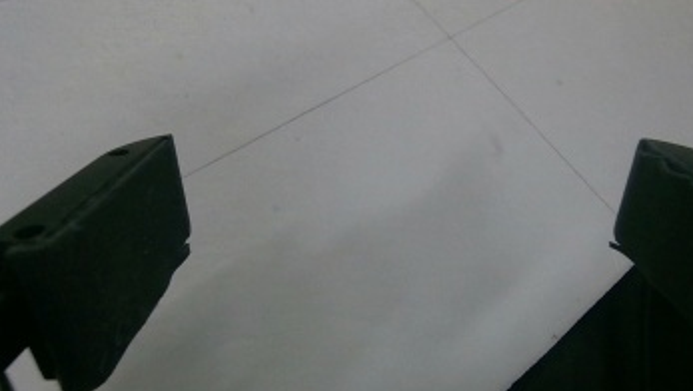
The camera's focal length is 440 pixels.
Operator: am i right that pixel x=254, y=212 is further from camera than pixel x=540, y=134
Answer in JSON.
Robot: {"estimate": false}
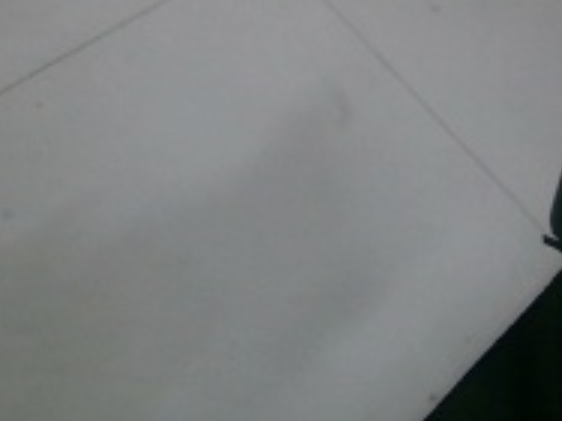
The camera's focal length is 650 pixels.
Operator: am i right that pixel x=554, y=248 is further from camera than pixel x=265, y=335
Answer in JSON.
Robot: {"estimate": true}
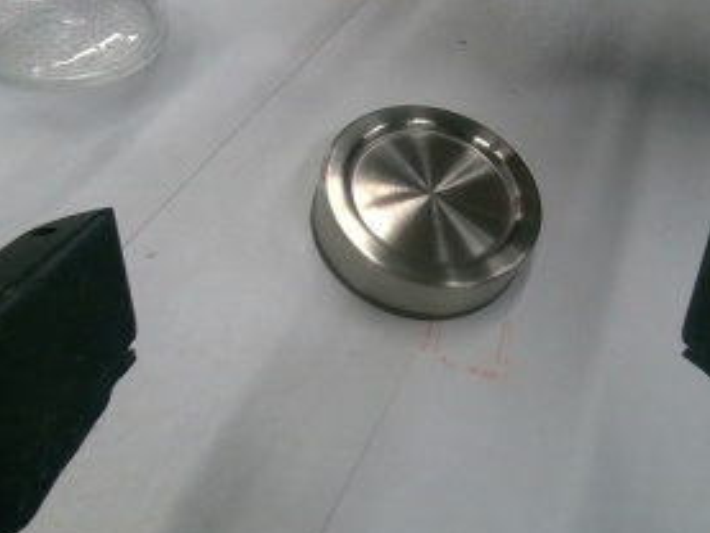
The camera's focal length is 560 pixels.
Operator: am i right that pixel x=78, y=134 is further from camera than pixel x=606, y=485
Answer in JSON.
Robot: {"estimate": true}
